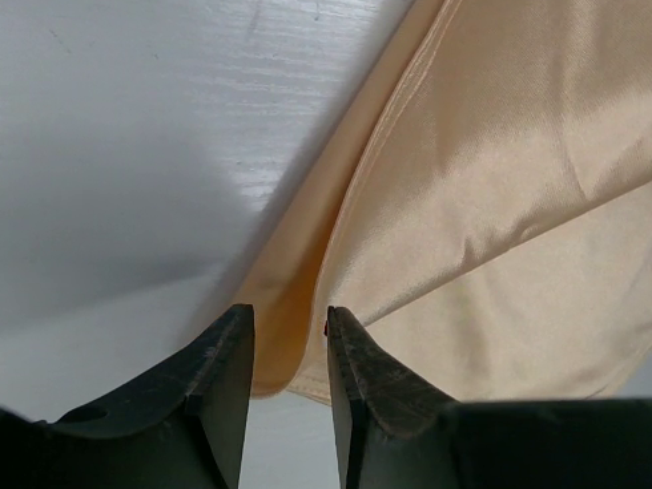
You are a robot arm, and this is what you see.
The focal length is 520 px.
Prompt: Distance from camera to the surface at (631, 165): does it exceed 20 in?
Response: No.

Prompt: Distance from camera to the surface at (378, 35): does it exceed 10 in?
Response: No.

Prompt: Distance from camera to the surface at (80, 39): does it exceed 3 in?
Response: Yes.

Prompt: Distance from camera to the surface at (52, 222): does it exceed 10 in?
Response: No.

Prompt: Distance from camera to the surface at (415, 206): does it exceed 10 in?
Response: No.

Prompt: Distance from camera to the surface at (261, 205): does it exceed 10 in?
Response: No.

